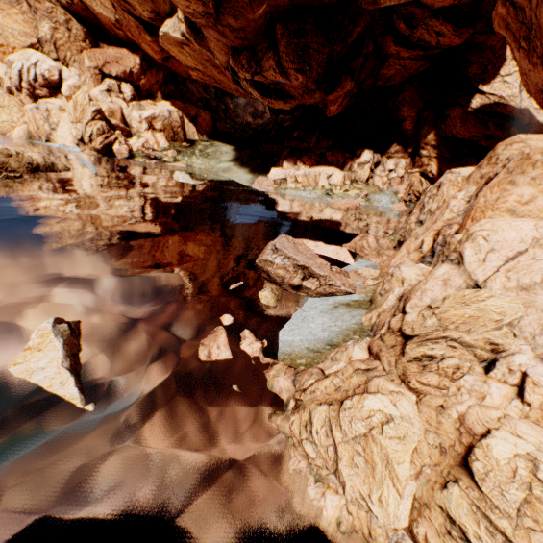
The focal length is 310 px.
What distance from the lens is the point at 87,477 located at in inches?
254

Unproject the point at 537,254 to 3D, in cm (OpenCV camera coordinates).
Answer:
(629, -40, 715)

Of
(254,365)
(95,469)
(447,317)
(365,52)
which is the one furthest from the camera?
(365,52)

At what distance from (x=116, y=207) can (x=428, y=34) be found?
36507 mm

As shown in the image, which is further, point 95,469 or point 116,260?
point 116,260

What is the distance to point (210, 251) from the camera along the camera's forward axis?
1909 centimetres

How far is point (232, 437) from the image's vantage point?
25.3ft

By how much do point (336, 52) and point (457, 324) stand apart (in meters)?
37.3

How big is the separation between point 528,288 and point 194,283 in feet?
41.0

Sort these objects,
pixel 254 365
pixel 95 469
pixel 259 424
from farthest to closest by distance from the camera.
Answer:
1. pixel 254 365
2. pixel 259 424
3. pixel 95 469

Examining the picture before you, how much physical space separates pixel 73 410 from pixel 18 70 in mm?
70901

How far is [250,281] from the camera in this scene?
632 inches

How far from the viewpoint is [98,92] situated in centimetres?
5204

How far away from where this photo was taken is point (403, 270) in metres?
12.2

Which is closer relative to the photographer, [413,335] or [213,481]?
[213,481]

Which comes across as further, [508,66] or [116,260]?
[508,66]

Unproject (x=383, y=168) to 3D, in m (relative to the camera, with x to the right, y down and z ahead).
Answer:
(16.92, -15.32, 46.50)

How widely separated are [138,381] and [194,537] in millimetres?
4523

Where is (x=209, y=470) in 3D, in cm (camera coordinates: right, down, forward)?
(-140, 457, 688)

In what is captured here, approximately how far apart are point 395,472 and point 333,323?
277 inches

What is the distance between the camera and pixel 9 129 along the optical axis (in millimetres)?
55953

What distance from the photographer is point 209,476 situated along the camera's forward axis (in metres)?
6.76

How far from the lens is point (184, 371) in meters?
9.60
